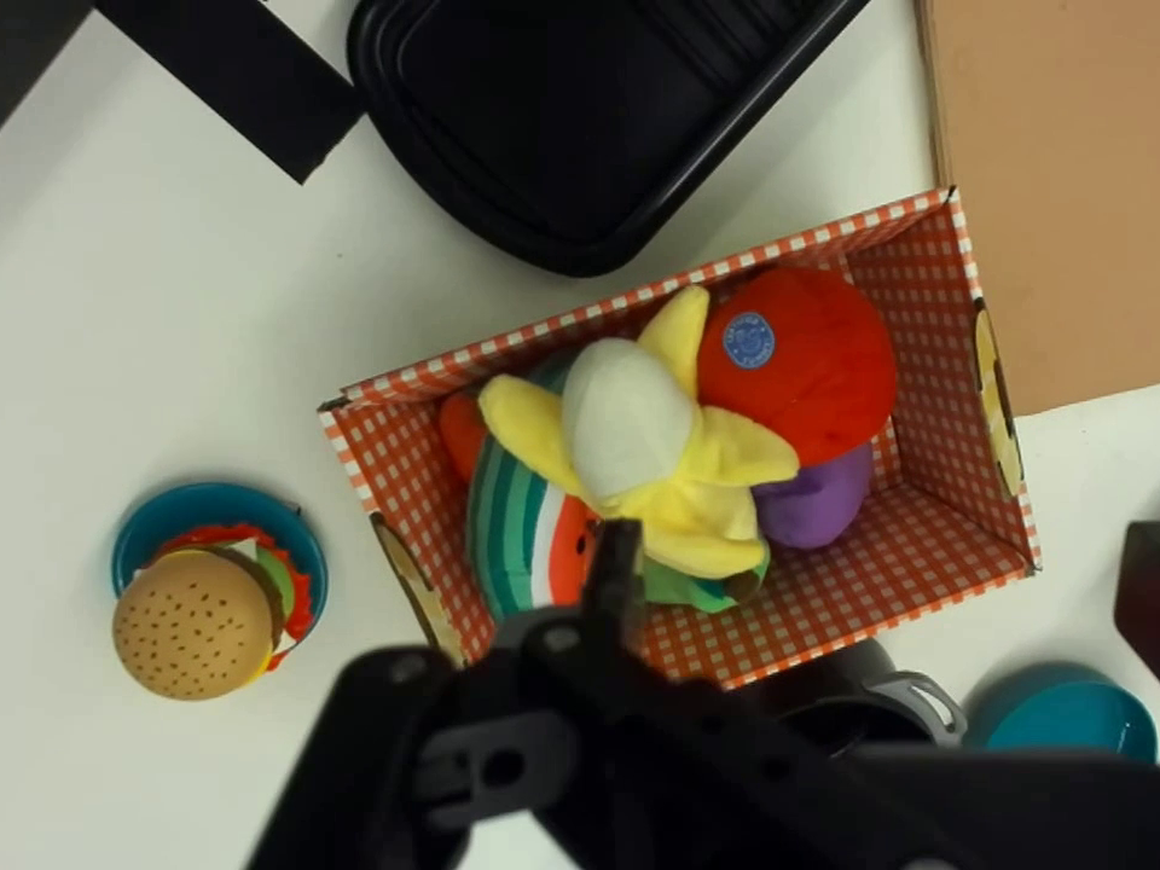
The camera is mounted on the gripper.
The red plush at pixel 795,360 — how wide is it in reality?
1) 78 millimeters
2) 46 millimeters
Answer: 1
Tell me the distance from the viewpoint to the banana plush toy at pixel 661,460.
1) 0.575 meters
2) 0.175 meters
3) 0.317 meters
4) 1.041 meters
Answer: 3
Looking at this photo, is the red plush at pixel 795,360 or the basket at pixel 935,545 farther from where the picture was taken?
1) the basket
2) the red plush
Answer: 1
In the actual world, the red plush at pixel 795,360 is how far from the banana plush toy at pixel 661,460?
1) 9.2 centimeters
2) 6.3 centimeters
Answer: 2
